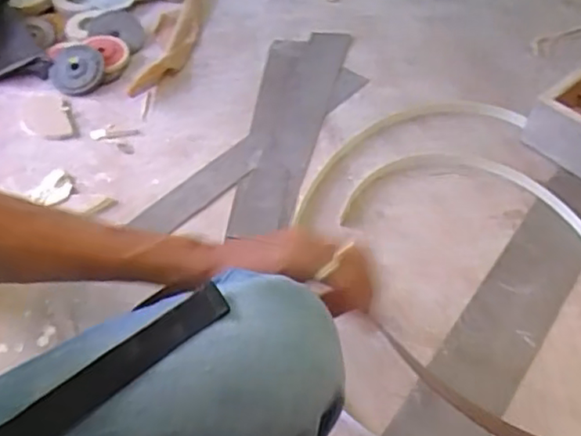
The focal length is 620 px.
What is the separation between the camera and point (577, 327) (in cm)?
79.1

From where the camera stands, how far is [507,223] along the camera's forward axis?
91.2 centimetres

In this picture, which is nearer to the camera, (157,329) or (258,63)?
(157,329)

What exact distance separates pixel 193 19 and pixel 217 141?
386 mm

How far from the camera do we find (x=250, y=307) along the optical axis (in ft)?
1.12

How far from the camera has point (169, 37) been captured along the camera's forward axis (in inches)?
50.58

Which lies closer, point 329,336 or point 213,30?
point 329,336

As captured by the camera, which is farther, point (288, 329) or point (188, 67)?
point (188, 67)

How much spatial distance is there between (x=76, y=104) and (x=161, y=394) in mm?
904

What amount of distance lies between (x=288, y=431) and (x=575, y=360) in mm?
562

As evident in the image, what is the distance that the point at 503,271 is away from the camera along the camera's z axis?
0.85 m

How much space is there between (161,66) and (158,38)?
147 mm

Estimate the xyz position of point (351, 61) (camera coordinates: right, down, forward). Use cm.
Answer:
(11.5, -29.1, 115.1)

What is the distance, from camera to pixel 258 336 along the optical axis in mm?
327

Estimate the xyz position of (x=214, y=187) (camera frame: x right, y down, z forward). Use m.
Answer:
(-0.119, -0.048, 0.982)

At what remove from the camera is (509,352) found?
30.24 inches

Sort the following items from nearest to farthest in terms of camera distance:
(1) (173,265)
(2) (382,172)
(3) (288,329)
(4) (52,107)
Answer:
(3) (288,329) < (1) (173,265) < (2) (382,172) < (4) (52,107)

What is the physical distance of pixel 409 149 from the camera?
100.0cm

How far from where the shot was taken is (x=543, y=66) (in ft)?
3.91

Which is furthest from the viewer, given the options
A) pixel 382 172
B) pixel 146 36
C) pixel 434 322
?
pixel 146 36

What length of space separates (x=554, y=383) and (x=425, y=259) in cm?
22.9

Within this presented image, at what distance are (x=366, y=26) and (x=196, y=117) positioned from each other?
40.7 centimetres

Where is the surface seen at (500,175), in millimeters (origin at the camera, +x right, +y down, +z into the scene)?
(332, -67, 967)
